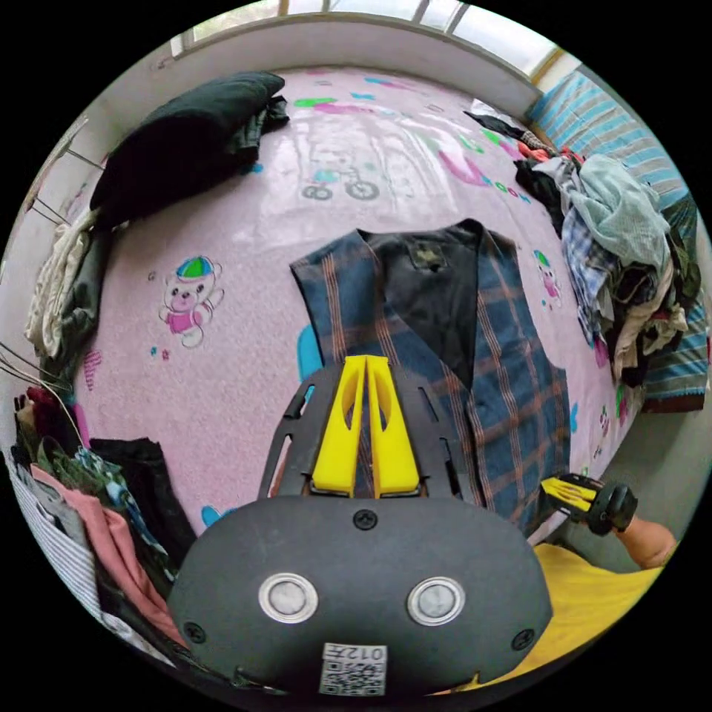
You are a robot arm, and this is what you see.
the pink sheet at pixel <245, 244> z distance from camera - 24.6 cm
